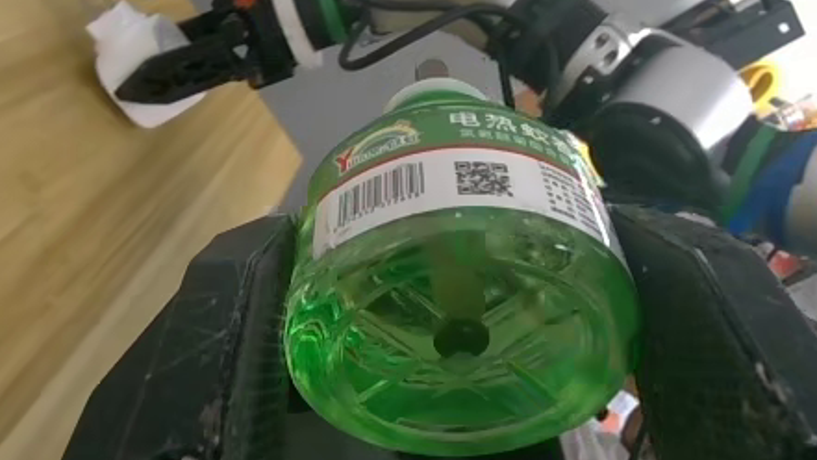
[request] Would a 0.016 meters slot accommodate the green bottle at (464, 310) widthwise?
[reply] No.
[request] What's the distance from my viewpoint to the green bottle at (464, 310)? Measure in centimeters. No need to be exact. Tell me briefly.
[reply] Seen from the camera, the green bottle at (464, 310) lies at a depth of 9 centimeters.
